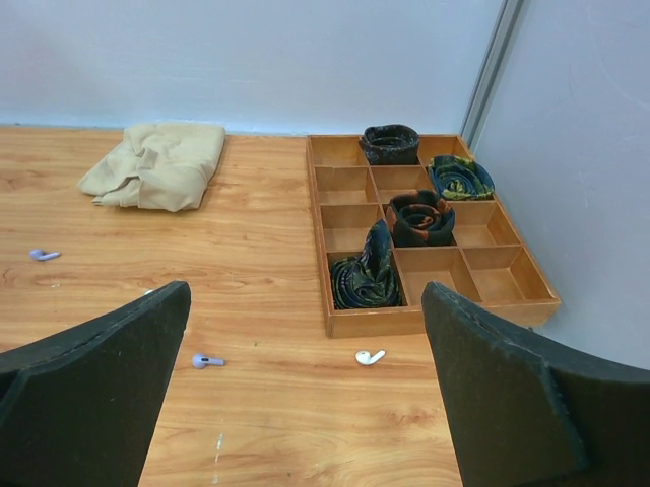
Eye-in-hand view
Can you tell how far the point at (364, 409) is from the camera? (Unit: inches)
The depth is 15.5 in.
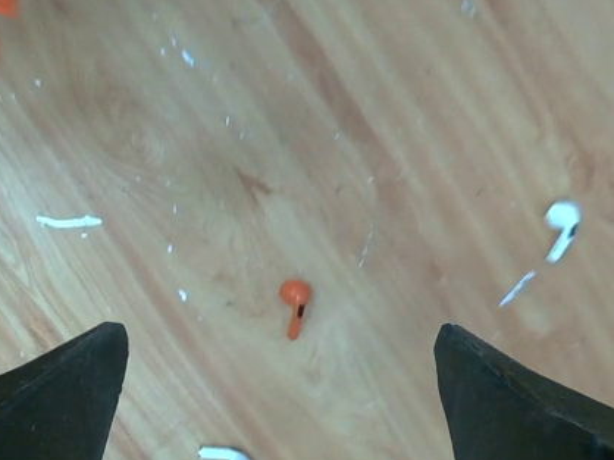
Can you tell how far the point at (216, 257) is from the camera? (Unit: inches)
The depth is 12.2 in.
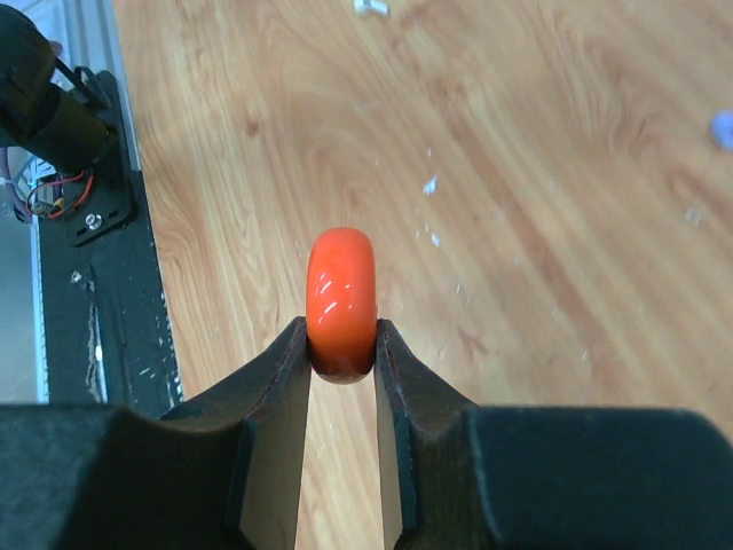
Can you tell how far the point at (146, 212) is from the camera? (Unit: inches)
The depth is 15.5 in.
